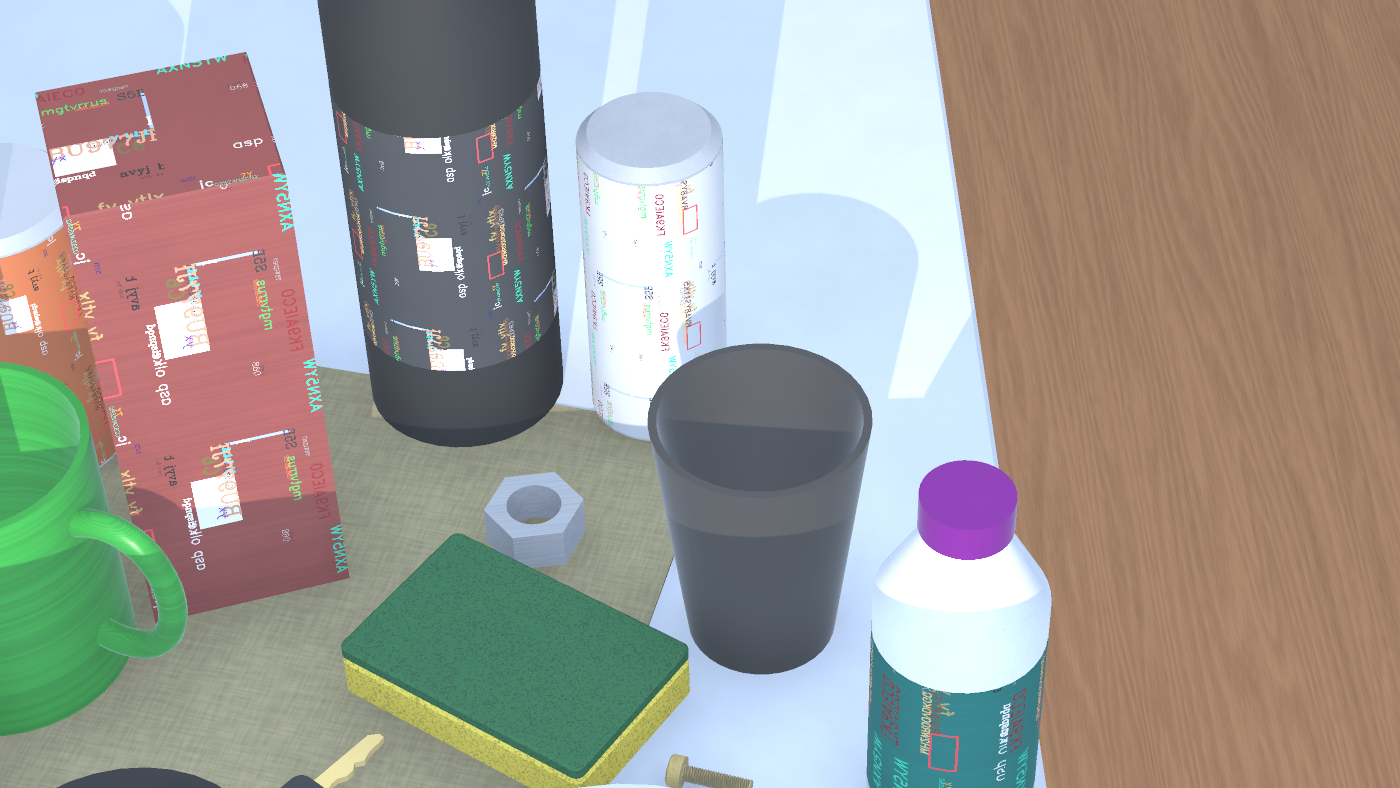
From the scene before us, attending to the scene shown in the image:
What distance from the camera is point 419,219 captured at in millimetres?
984

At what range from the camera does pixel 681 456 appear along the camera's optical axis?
3.143 ft

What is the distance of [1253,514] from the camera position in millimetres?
2142

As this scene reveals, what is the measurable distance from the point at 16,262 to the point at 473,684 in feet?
0.729

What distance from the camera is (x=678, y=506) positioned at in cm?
92.2

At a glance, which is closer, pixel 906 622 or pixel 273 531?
pixel 906 622

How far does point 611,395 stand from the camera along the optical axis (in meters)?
1.047

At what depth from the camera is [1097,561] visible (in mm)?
2109

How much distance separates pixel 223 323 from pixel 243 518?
91mm

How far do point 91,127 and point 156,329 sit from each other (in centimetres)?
6.9

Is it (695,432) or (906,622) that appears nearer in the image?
(906,622)

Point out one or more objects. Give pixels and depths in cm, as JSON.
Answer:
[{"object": "bolt", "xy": [699, 775], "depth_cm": 93.1}, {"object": "sponge", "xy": [516, 668], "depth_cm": 94.4}]

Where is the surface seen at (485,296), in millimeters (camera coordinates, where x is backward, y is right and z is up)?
(-1012, -79, 36)

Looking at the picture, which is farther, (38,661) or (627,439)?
(627,439)

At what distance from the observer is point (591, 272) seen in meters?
1.014

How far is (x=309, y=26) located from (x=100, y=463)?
11.81 inches

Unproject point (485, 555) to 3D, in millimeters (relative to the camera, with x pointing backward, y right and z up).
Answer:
(-983, -77, -58)

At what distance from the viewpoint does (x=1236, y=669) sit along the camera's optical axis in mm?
2026
